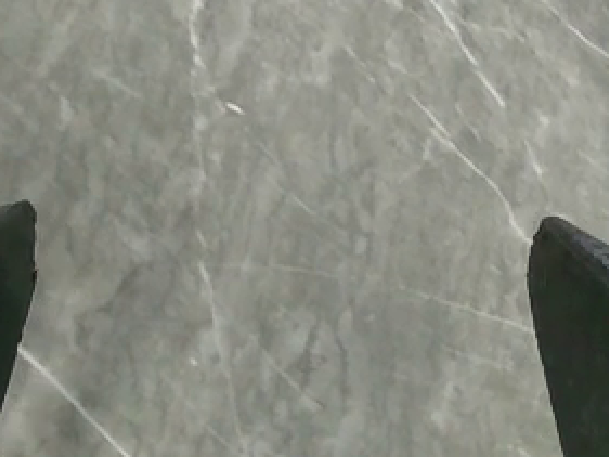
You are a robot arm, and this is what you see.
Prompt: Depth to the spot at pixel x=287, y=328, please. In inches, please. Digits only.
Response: 16.3

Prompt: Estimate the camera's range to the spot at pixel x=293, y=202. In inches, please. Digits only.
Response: 17.0

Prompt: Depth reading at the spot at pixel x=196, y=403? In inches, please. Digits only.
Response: 15.5

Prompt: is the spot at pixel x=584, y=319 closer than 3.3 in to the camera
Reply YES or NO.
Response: NO.

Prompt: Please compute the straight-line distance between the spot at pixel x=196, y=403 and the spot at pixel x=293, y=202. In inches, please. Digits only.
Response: 4.3

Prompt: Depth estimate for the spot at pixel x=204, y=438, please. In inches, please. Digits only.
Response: 15.4

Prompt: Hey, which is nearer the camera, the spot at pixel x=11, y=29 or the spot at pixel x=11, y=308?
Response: spot at pixel x=11, y=308

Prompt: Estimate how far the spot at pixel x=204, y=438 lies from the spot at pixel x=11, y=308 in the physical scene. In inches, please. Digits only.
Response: 10.3

